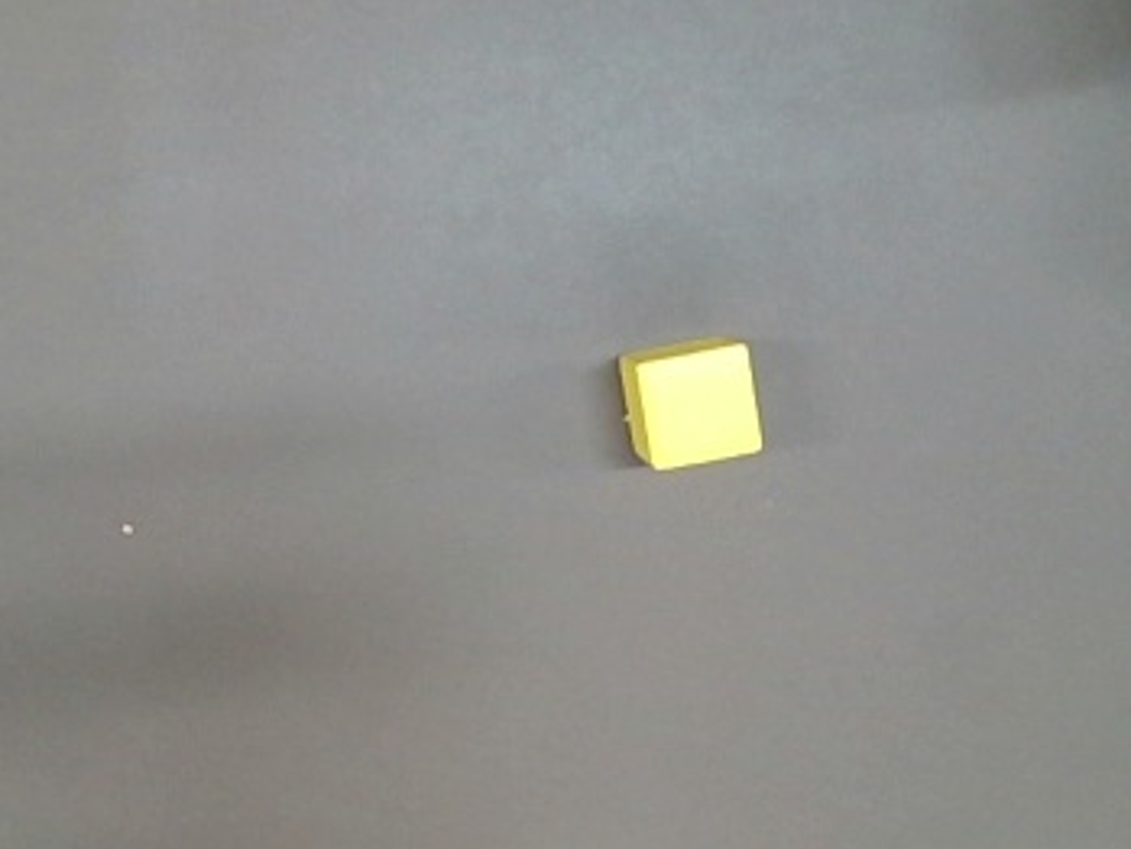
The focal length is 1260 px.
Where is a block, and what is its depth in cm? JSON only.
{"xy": [695, 413], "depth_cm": 54.5}
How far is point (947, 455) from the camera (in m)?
0.59
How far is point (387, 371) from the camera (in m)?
0.59
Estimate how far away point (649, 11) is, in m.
0.57
